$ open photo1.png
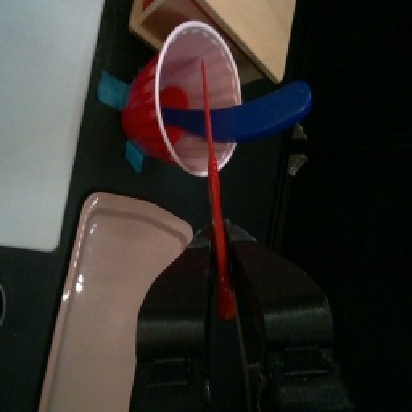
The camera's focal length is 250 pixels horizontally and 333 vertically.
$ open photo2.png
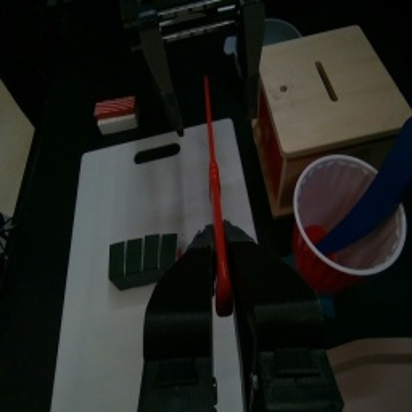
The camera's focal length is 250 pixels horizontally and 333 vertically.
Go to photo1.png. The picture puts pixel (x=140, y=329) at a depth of 0.072 m.
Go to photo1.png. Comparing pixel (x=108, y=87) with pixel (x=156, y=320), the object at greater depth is pixel (x=108, y=87).
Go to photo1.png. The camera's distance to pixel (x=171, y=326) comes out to 0.072 m.
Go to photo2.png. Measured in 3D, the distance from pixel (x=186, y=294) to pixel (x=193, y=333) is 0.012 m.
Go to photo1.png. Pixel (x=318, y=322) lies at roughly 0.071 m from the camera.
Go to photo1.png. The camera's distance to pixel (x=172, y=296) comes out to 0.079 m.
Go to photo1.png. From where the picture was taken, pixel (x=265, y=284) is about 0.083 m away.
